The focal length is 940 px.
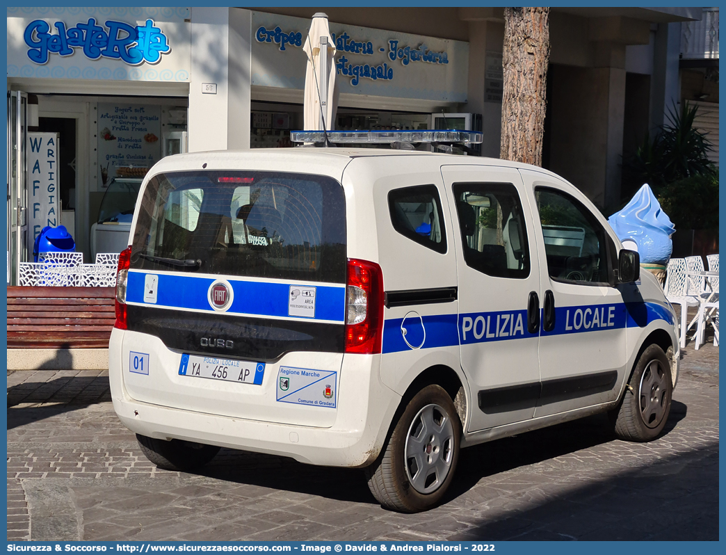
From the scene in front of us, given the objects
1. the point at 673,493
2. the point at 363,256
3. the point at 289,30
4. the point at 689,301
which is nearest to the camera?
the point at 363,256

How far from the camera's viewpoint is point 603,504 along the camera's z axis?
5.24m

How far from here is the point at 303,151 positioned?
495 centimetres

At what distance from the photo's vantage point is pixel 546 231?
5809mm

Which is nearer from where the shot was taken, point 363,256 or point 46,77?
point 363,256

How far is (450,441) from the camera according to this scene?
203 inches

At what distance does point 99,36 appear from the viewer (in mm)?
12000

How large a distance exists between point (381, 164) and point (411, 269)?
563 mm

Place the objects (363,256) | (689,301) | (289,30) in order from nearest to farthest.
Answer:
(363,256), (689,301), (289,30)

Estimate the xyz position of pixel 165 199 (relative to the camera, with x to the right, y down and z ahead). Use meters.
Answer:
(-1.09, -0.43, 5.20)

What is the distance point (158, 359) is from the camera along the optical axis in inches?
199

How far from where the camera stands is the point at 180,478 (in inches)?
222

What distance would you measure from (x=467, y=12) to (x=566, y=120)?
4.67 m

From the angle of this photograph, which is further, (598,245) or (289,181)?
(598,245)

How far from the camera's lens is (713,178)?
1786cm

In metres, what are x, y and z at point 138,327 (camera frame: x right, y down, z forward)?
(-1.23, 0.27, 5.16)

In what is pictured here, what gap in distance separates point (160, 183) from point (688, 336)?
8969 millimetres

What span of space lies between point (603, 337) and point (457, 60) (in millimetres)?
9873

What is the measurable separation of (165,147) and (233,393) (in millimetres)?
9622

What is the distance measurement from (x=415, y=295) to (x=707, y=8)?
18874mm

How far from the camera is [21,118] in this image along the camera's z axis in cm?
1244

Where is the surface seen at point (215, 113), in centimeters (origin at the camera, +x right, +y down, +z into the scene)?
(-195, -216, 1245)
